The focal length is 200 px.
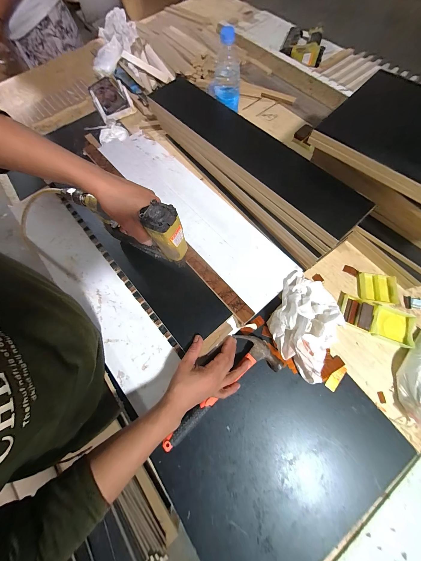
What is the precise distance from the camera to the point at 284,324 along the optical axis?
376 millimetres

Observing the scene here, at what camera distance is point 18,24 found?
0.811m

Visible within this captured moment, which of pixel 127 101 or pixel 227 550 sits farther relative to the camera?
pixel 127 101

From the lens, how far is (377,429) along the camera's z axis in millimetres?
353

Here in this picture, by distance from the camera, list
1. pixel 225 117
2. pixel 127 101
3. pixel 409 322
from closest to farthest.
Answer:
pixel 409 322
pixel 225 117
pixel 127 101

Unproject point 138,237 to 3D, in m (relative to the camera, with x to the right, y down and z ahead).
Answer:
(-0.110, -0.066, 0.312)

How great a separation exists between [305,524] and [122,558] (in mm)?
808

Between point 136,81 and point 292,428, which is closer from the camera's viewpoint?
point 292,428

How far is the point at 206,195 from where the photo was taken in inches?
20.83

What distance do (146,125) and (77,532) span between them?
0.882 metres

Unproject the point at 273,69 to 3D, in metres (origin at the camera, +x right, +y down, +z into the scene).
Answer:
(0.215, -0.717, 0.691)

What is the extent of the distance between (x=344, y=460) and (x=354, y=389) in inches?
4.48

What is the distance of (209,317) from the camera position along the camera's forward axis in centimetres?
39.6

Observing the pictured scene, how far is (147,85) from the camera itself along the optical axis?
2.170 ft

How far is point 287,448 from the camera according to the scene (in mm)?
355

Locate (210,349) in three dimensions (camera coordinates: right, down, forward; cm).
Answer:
(0.0, 12.8, 37.7)

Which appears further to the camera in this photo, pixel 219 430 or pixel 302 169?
pixel 302 169

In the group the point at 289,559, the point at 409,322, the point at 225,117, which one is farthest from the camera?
the point at 225,117

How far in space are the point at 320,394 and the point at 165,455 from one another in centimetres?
30.1

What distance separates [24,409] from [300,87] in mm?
993

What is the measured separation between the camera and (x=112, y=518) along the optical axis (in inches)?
30.60

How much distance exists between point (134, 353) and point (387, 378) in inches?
19.12

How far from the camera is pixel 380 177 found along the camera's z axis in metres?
0.346
